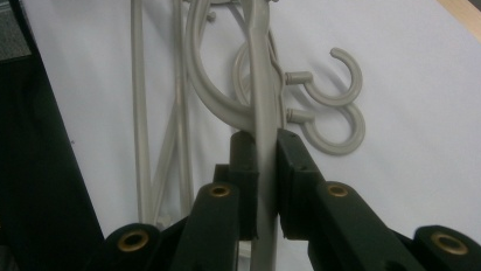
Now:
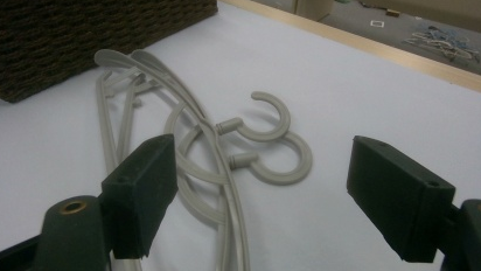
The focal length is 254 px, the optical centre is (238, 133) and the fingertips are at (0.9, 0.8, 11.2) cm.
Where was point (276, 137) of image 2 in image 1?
[338, 104]
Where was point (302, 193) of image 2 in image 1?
[341, 167]
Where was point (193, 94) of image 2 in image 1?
[271, 32]
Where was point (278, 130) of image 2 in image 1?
[343, 98]
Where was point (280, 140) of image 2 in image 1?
[340, 109]
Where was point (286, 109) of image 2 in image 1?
[361, 78]
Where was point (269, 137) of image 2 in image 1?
[331, 102]
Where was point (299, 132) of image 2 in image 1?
[362, 107]
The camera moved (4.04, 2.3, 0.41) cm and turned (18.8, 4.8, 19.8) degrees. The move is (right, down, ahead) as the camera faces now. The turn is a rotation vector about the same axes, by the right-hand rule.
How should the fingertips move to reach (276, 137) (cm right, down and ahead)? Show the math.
Match in image 1: (338, 104)
Lens distortion: small
Corrected for the turn = (338, 104) rotated by (-18.8, -4.8, -19.8) degrees = (313, 158)
Shift in x = 313 - 276 = 37 px
Pixels from centre = 313 - 238 = 75 px
Depth = (focal length * move right - pixels from centre * move ahead) / shift = (254 * 4.04 - 75 * 0.41) / 37 = (1026.16 - 30.75) / 37 = 995.41 / 37 = 26.9 cm
Right of the camera = (x - centre x) * depth / focal length = (276 - 238) * 26.9 / 254 = 4.0 cm
Down from the camera = (y - centre y) * depth / focal length = (137 - 133) * 26.9 / 254 = 0.4 cm
Offset = (right, down, depth) - fingertips = (4.0, 0.4, 26.9) - (0.9, 0.8, 11.2) = (3.1, -0.4, 15.7) cm
Between the fingers? no
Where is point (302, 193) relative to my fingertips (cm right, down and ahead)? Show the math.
Match in image 1: (341, 167)
Lens distortion: small
Corrected for the turn = (341, 167) rotated by (-18.8, -4.8, -19.8) degrees = (344, 218)
Shift in x = 344 - 302 = 42 px
Pixels from centre = 344 - 238 = 106 px
Depth = (focal length * move right - pixels from centre * move ahead) / shift = (254 * 4.04 - 106 * 0.41) / 42 = (1026.16 - 43.46) / 42 = 982.7 / 42 = 23.4 cm
Right of the camera = (x - centre x) * depth / focal length = (302 - 238) * 23.4 / 254 = 5.9 cm
Down from the camera = (y - centre y) * depth / focal length = (193 - 133) * 23.4 / 254 = 5.5 cm
Offset = (right, down, depth) - fingertips = (5.9, 5.5, 23.4) - (0.9, 0.8, 11.2) = (5.0, 4.7, 12.2) cm
Between the fingers? no
